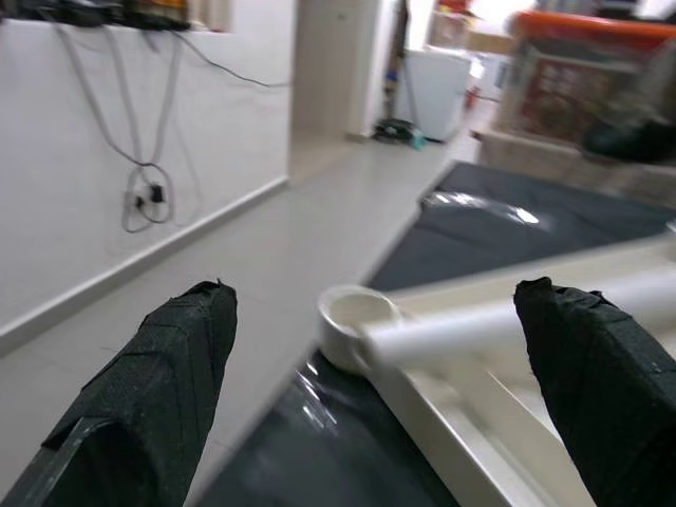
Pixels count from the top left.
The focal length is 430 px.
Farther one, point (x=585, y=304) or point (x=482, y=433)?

Point (x=482, y=433) is the farther one.

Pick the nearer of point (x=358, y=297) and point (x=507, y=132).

Pretty sure it's point (x=358, y=297).

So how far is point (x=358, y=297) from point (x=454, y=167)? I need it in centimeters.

I get 52.5 centimetres.

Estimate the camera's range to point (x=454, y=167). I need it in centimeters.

Its depth is about 76.6 centimetres.

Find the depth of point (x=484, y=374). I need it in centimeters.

Point (x=484, y=374) sits about 26.0 centimetres away.

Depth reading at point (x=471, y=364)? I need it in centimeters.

Estimated at 26.9 centimetres.

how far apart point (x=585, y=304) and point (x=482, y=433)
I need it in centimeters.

Straight line: 19.4 centimetres.

